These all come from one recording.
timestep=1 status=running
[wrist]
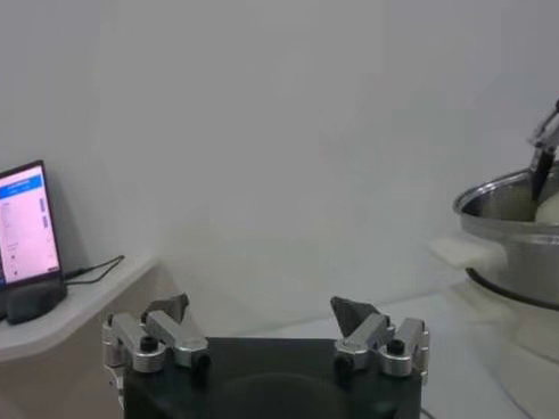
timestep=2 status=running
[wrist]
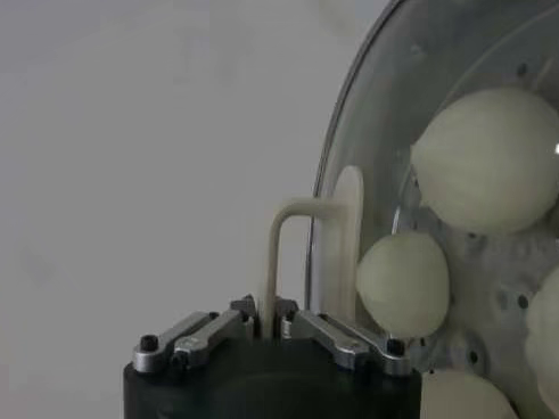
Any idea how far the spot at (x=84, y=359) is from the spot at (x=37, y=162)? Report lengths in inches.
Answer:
10.0
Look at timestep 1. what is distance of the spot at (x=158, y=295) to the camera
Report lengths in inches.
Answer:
30.0
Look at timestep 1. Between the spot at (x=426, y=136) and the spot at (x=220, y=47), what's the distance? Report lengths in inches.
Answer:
15.9
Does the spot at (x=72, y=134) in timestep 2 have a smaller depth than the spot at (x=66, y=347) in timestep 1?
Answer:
Yes
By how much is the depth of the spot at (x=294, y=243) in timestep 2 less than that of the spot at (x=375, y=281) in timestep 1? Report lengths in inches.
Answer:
8.3
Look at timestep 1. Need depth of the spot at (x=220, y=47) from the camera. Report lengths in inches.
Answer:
26.8
